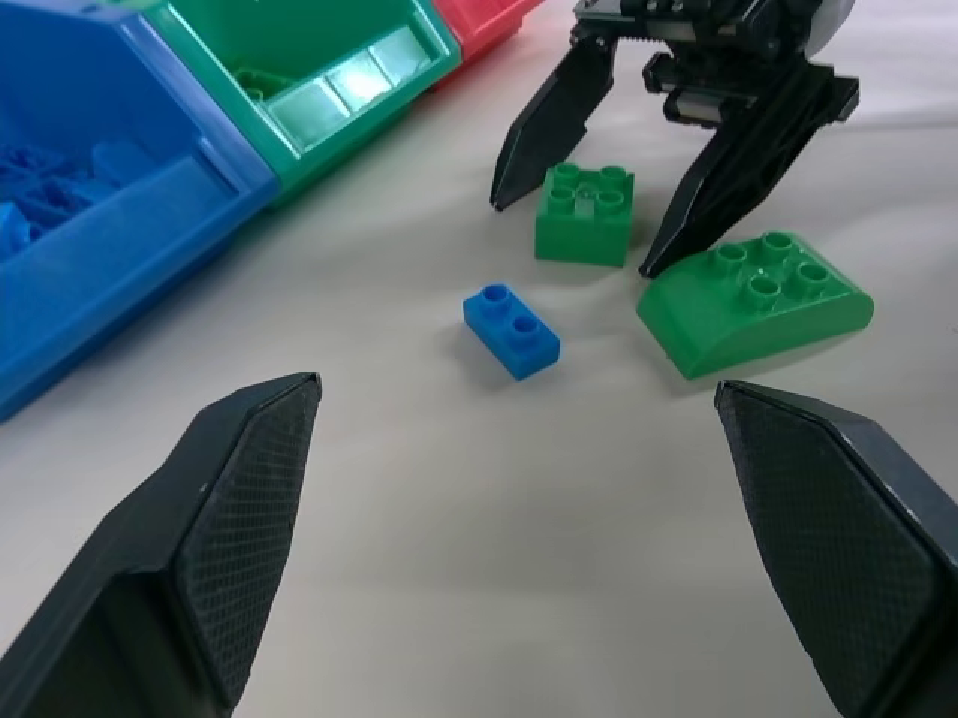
At its longest, the blue block at [500, 320] measures roughly 3 centimetres.
In camera coordinates, the blue block at [500, 320] has a depth of 18 centimetres.
